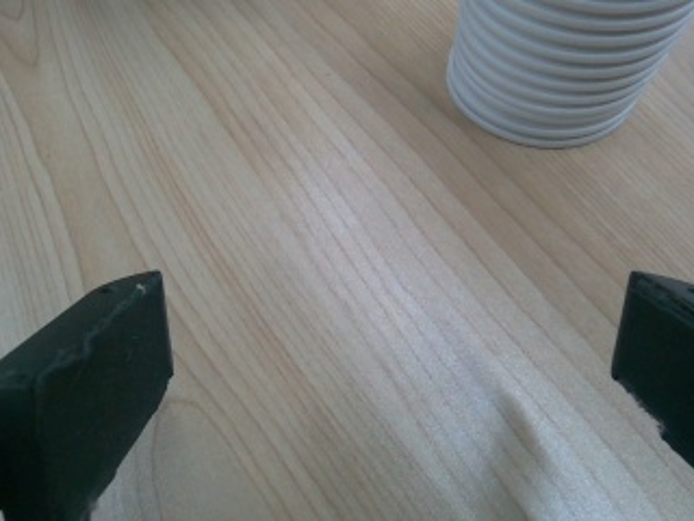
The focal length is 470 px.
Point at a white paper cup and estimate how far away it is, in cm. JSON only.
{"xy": [554, 59], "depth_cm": 14.2}
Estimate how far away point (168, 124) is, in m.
0.186
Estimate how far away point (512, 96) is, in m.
0.158
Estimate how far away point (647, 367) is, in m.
0.082
